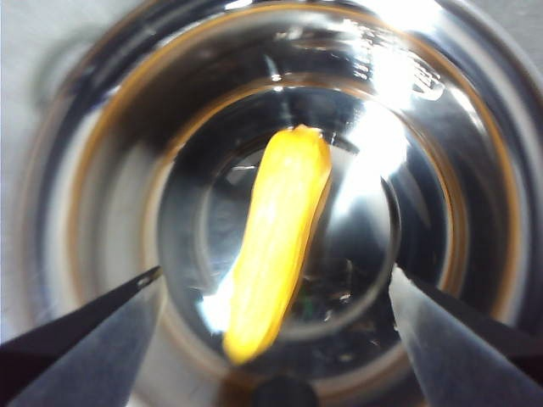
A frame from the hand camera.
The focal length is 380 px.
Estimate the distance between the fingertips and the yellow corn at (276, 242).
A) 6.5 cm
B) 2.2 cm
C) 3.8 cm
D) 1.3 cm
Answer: A) 6.5 cm
